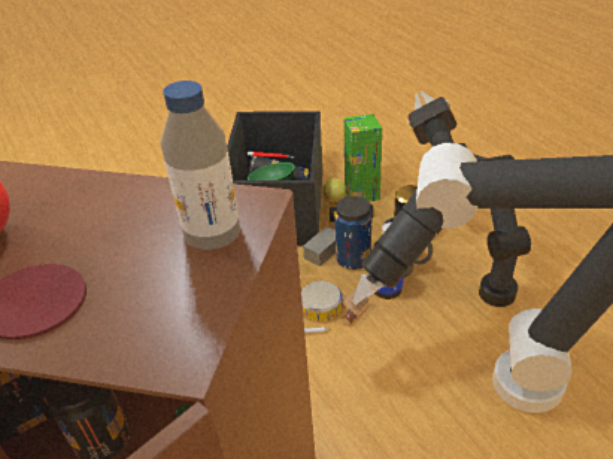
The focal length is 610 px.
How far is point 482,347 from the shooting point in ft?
3.596

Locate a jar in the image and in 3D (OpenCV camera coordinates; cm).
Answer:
(88, 419), at (-22.4, 19.6, 62.5)

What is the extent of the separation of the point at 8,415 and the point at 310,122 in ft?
3.238

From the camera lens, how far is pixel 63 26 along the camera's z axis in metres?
2.445

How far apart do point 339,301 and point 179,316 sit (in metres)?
0.695

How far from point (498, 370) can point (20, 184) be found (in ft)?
2.552

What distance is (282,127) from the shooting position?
150.0cm

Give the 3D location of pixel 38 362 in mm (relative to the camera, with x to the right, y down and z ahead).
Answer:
(-203, 102, 466)

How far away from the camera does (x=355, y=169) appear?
55.12 inches

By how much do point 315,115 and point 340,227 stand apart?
0.372 metres

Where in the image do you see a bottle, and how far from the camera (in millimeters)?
(199,169), 506 millimeters

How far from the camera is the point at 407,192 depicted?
128.1 centimetres

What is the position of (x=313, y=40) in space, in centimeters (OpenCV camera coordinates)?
(3.1, -67.5, 223.9)

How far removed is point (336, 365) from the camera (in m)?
1.085

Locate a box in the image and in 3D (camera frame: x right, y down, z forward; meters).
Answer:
(363,157), at (0.130, -0.163, 1.385)

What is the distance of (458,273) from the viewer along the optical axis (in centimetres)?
125.6

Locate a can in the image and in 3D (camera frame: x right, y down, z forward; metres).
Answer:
[321,301], at (0.030, 0.140, 1.165)

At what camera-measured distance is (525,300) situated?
1.184 meters
